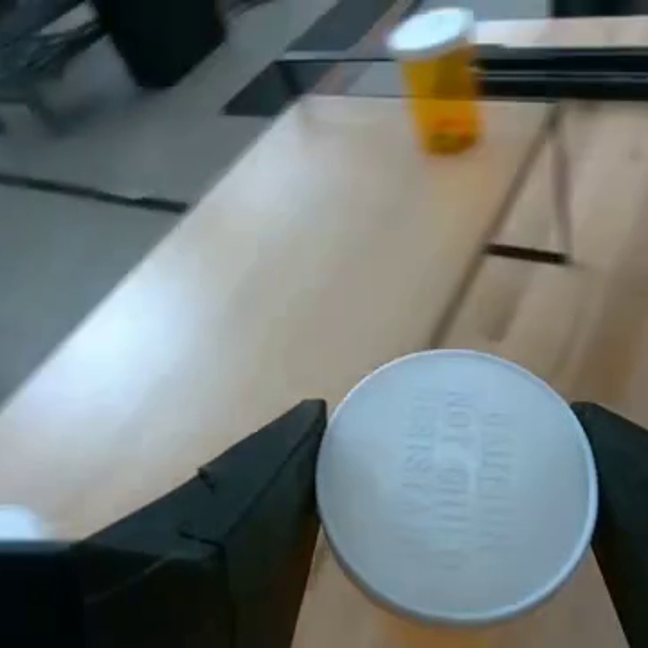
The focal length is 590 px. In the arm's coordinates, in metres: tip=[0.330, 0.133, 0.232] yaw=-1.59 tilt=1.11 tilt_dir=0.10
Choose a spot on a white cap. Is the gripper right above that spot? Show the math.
White cap: at (458, 485)
Going straight down, the gripper lands at: (459, 430)
Gap right in the picture ≈ 0.001 m
Gap up in the picture ≈ -0.016 m
Picture right, in the arm's axes = (cos(yaw), sin(yaw)) = (cos(-1.59), sin(-1.59)) = (-0.019, -1.000)
Picture up, in the arm's axes = (-sin(yaw), cos(yaw)) = (1.000, -0.019)
Move = gap right · picture right + gap up · picture up = 0.001 · (-0.019, -1.000) + (-0.016) · (1.000, -0.019) = (-0.016, -0.001) m
New position = tip + move = (0.330, 0.133) + (-0.016, -0.001) = (0.314, 0.132) m
Length of the move = √((-0.016)² + (-0.001)²) = 0.016 m
Lined up (within 0.02 m)? 0.016 < 0.02, so yes
